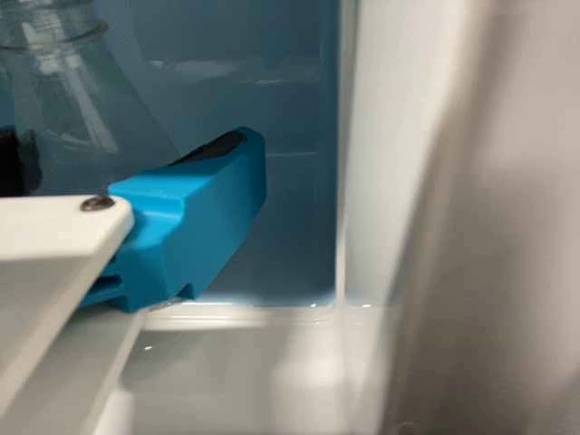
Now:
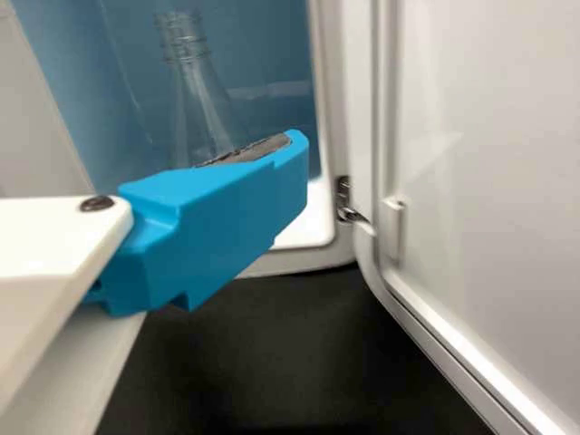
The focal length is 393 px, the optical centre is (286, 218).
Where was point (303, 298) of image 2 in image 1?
out of view
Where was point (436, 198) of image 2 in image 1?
out of view
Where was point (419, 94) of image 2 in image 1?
out of view
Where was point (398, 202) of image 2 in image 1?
out of view
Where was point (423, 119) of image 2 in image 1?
out of view
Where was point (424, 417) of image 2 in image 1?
out of view
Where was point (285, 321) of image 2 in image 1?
out of view
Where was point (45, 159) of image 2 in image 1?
out of view
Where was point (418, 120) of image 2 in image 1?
out of view
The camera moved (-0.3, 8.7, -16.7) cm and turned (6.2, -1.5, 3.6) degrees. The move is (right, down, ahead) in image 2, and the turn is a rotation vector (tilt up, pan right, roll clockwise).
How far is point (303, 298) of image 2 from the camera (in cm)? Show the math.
Same point in image 1: out of view, so can't triangulate
Estimated depth ≈ 26.6 cm
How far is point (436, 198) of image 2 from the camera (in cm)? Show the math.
Same point in image 1: out of view, so can't triangulate
Estimated depth ≈ 17.1 cm
